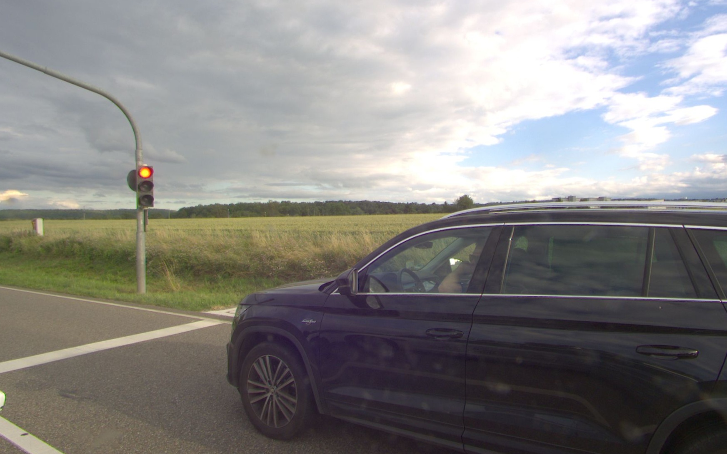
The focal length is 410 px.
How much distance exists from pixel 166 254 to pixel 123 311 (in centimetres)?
854

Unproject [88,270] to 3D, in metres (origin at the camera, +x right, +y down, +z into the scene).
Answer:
(-12.37, 1.88, 18.44)

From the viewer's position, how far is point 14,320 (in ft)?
24.7

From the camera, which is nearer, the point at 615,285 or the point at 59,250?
the point at 615,285

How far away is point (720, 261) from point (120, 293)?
11892 millimetres

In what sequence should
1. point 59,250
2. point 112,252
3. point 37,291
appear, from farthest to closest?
point 59,250 > point 112,252 > point 37,291

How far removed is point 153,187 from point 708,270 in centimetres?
1232

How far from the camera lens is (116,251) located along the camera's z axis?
1894 centimetres

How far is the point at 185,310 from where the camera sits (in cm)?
842

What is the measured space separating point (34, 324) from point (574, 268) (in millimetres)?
8534

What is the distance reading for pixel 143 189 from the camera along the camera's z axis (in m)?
11.4

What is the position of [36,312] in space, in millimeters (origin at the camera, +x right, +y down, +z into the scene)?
(-6588, 1669, 8273)

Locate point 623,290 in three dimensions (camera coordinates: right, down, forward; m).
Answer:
(1.32, 0.31, 2.06)

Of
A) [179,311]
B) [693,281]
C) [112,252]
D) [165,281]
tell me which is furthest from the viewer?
[112,252]

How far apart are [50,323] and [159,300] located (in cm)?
234

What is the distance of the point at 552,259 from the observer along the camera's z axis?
87.6 inches

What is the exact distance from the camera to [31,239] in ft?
82.7

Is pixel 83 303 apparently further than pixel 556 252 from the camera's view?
Yes

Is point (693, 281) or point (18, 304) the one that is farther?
point (18, 304)

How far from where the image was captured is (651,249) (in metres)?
1.93

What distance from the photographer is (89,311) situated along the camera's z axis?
329 inches

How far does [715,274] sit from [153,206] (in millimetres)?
12288

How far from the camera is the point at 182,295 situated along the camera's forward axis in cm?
1018
